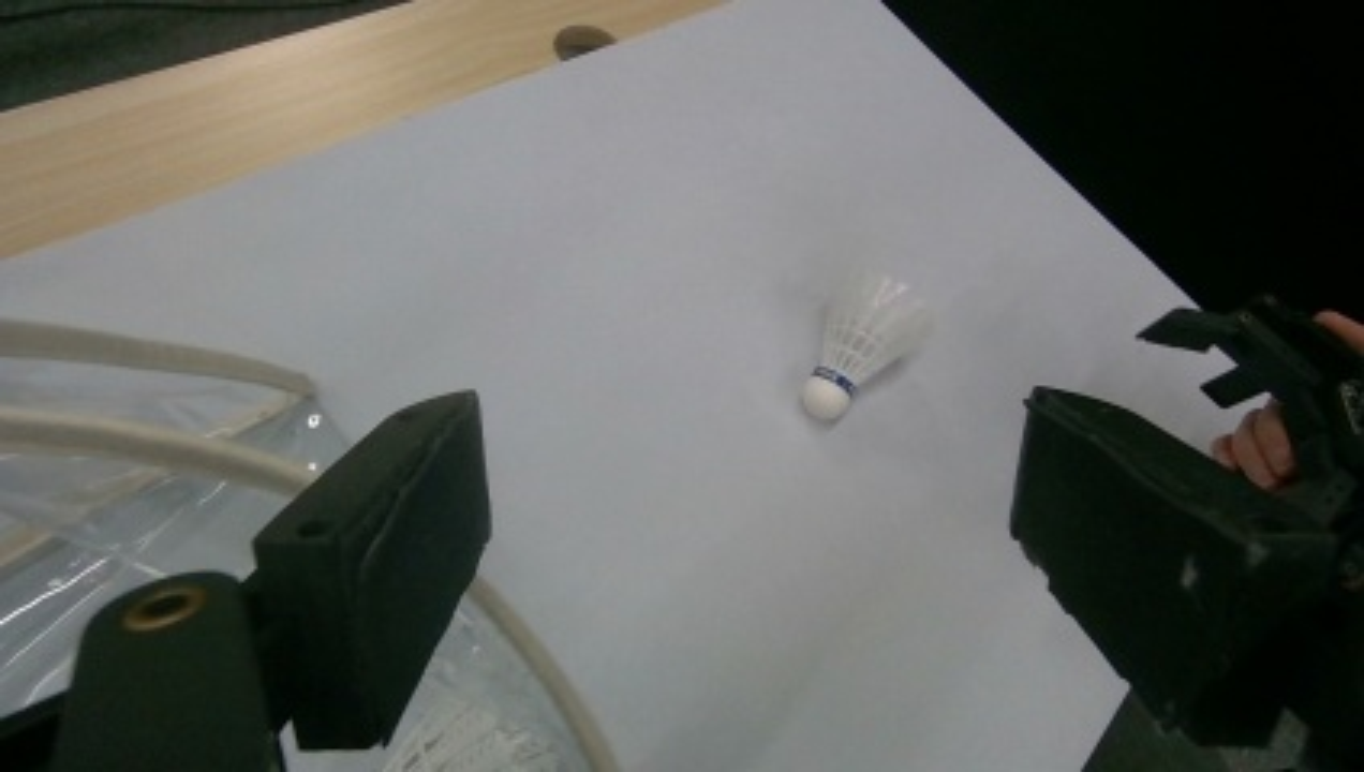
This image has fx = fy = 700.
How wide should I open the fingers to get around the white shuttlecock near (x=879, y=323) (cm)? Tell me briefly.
About 4 cm across.
